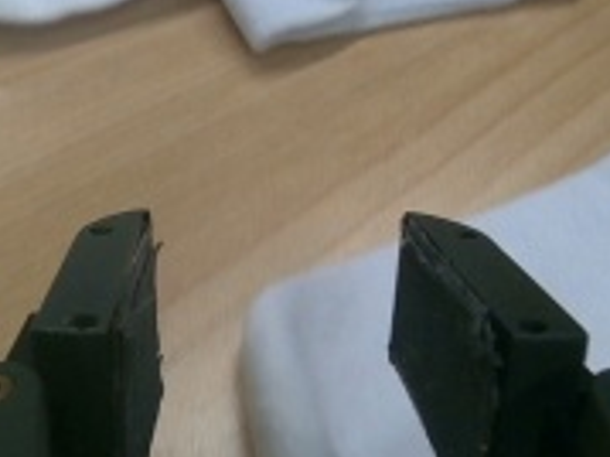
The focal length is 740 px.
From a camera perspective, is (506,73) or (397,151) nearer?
(397,151)

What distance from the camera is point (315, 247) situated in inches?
6.57

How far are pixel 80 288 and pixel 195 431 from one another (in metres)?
0.062

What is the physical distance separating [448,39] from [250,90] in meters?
0.058

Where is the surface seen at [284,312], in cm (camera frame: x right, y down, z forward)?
(-0.4, 1.7, 14.7)

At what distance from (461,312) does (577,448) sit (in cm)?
2.0

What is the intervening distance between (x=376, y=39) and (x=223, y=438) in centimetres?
11.9

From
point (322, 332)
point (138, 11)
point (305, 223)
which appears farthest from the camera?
point (138, 11)

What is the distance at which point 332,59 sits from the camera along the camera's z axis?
201 mm

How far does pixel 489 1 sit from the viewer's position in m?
0.219

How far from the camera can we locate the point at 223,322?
153 millimetres

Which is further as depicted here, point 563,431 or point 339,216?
point 339,216

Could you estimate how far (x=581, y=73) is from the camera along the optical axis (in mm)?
210

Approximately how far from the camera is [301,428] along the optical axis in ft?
0.449

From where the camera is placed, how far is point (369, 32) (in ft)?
0.687

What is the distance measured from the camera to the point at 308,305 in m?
0.150

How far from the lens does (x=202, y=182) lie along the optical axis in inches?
6.79

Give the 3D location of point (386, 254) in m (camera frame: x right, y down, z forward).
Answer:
(0.017, 0.006, 0.164)

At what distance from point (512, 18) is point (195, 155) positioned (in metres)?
0.102

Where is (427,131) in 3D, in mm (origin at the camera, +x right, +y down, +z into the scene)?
(30, -24, 191)

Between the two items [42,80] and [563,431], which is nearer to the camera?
[563,431]

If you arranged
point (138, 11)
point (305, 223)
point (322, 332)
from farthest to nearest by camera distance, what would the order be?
point (138, 11)
point (305, 223)
point (322, 332)

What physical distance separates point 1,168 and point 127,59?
0.046 meters
